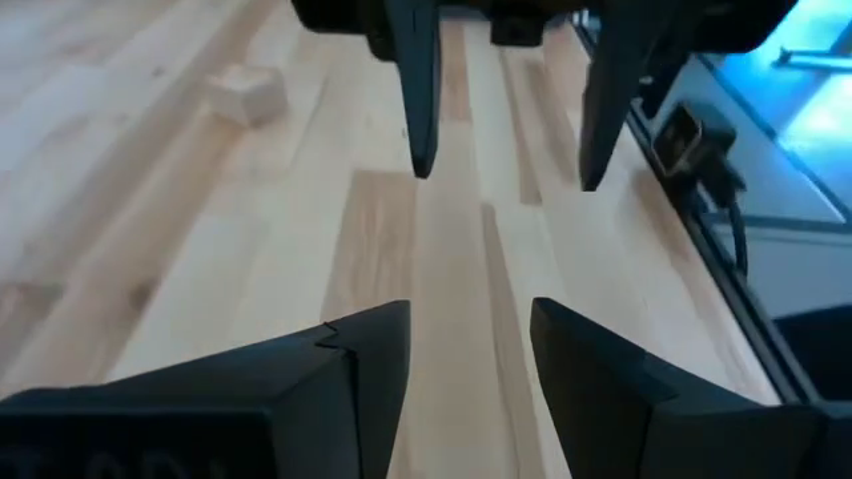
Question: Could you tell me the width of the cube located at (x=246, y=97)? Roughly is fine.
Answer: 6 centimeters

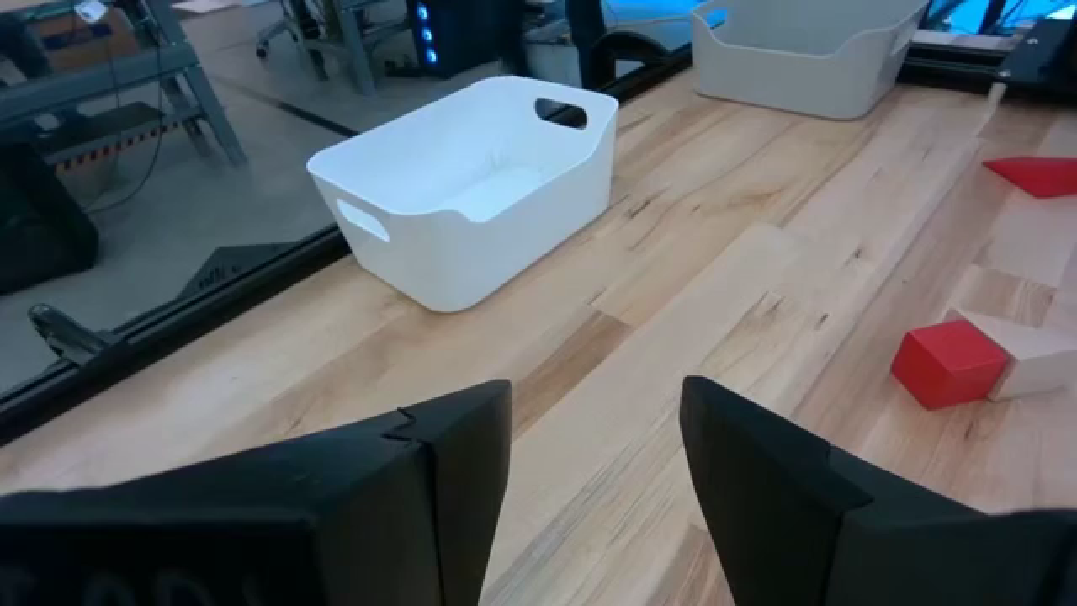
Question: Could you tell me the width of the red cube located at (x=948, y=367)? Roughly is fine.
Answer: 4 centimeters

